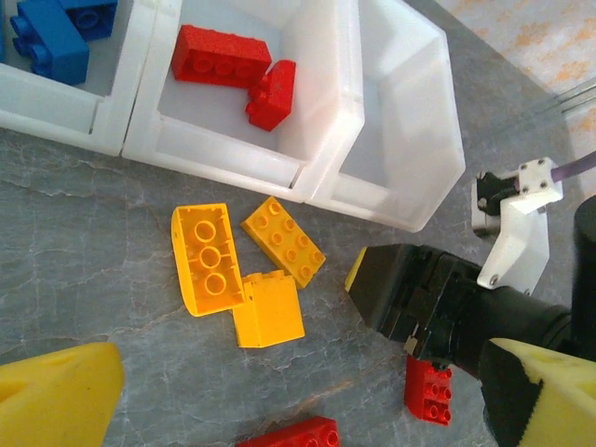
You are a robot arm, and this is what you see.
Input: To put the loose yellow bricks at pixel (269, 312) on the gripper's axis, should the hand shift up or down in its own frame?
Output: The gripper should go down.
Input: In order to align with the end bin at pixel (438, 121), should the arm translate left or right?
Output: Hmm, right.
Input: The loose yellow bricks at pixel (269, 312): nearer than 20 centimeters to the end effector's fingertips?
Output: yep
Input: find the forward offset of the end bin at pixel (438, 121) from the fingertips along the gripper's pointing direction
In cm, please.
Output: Around 25 centimeters to go.
